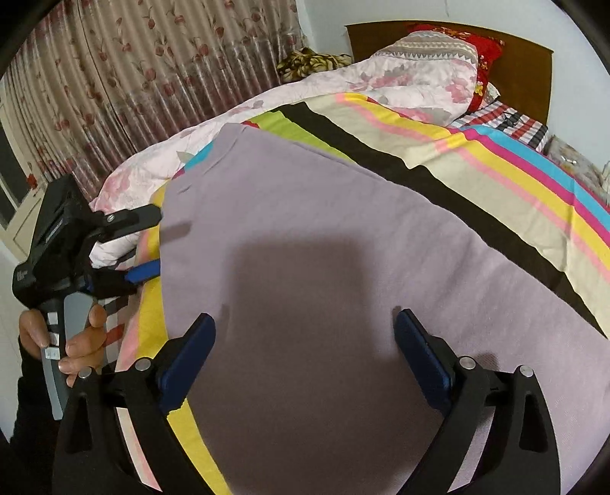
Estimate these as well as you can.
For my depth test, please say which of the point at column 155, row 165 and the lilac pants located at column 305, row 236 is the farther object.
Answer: The point at column 155, row 165
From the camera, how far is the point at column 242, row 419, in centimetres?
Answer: Approximately 9.9 cm
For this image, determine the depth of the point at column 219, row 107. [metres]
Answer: Approximately 1.459 m
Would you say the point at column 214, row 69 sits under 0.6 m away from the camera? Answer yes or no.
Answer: No
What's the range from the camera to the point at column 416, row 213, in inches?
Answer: Approximately 5.8 in
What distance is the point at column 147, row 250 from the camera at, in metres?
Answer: Approximately 0.209 m
